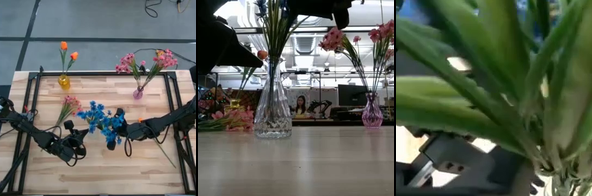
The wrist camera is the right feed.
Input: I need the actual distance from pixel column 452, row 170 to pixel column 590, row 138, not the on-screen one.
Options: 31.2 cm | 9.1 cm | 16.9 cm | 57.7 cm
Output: 16.9 cm
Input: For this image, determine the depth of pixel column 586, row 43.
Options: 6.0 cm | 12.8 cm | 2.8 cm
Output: 6.0 cm
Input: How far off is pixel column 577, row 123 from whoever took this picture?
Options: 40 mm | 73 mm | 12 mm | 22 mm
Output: 73 mm
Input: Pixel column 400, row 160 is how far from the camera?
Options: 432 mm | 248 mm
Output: 432 mm
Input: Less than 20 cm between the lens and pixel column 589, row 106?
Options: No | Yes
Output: Yes
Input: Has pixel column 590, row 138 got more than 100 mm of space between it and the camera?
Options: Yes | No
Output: No
